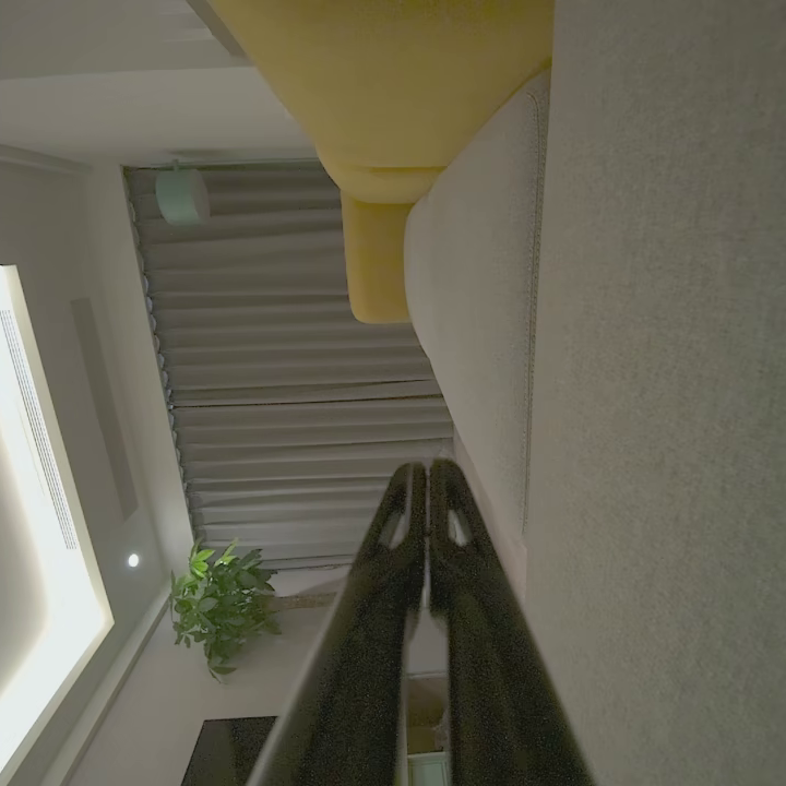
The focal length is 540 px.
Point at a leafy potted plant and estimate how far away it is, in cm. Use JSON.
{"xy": [225, 591], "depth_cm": 345.1}
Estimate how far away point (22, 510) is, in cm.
268.0
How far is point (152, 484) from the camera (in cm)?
396.2
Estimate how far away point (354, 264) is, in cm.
277.4
